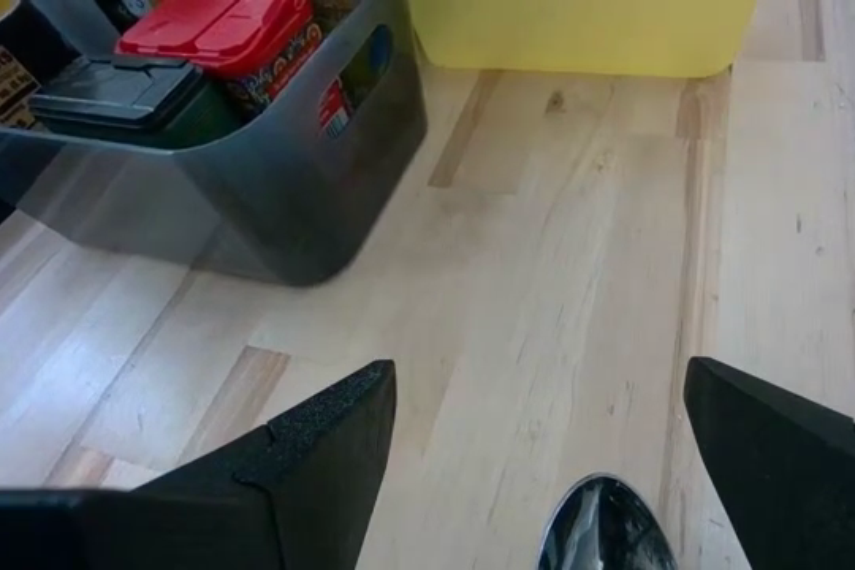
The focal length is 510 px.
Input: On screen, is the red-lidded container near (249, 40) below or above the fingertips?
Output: above
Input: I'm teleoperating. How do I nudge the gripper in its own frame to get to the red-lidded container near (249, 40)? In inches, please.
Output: 3.7 in to the left / 3.0 in up / 3.7 in forward
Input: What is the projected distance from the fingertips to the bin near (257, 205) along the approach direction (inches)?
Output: 3.2 in
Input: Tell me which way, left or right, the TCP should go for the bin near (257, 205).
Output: left
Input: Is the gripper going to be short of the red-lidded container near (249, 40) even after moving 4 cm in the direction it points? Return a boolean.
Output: true
